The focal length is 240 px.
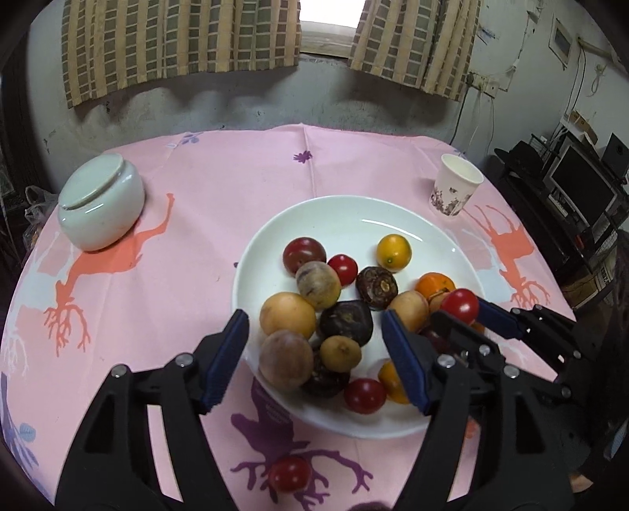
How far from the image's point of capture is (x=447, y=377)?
0.065m

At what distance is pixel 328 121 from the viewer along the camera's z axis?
852 millimetres

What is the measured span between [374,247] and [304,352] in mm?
163

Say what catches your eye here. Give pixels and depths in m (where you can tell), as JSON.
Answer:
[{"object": "monitor", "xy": [582, 189]}, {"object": "round yellow-brown fruit", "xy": [317, 285], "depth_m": 0.182}, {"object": "white plate", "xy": [354, 208], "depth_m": 0.283}, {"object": "white lidded jar", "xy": [100, 208]}, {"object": "red tomato", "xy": [459, 306], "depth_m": 0.136}, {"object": "paper cup", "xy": [456, 189], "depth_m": 0.287}]

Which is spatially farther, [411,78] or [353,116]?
[353,116]

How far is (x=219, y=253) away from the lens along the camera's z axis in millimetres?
242

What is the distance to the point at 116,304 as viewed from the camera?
183 mm

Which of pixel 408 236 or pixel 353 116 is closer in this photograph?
pixel 408 236

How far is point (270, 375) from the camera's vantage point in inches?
5.35

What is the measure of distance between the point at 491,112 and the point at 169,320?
139.6cm

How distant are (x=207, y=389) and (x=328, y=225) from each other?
22.6 centimetres

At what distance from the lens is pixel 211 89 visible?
0.661 m

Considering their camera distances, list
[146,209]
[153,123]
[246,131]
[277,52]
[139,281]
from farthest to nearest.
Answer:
[153,123]
[277,52]
[246,131]
[146,209]
[139,281]

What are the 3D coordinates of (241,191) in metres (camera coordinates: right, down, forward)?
(-0.096, -0.078, 0.305)

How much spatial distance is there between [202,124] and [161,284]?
2.615 feet

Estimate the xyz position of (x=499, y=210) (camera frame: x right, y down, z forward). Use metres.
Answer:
(0.364, -0.078, 0.366)

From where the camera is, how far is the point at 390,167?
0.389 meters

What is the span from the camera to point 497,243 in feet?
1.002
